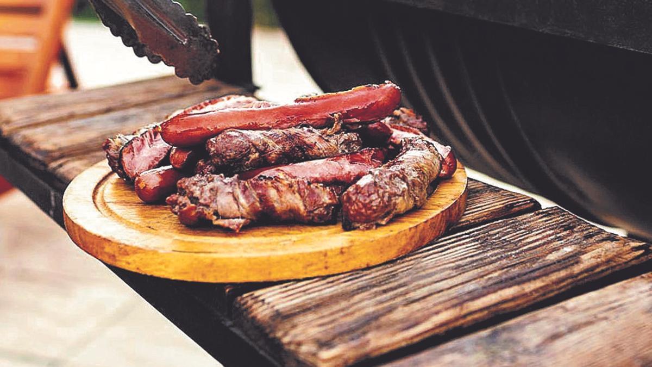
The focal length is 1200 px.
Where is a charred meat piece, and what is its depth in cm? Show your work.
Location: (287, 114)
Endpoints: (163, 132), (400, 97)
Span in pixels = √((400 - 163)² + (132 - 97)²) = 240 px
Real span ≈ 16.6 cm
Distance = focal length · real span / span in pixels = 1200 · 16.6 / 240 = 83.0 cm
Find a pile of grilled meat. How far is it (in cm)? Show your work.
Location: (286, 161)
Endpoints: (111, 163), (452, 155)
Span in pixels = √((452 - 111)² + (163 - 155)²) = 341 px
Real span ≈ 23.1 cm
Distance = focal length · real span / span in pixels = 1200 · 23.1 / 341 = 81.3 cm
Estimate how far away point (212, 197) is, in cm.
77.9
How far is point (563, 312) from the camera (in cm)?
72.7
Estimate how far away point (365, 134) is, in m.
0.867
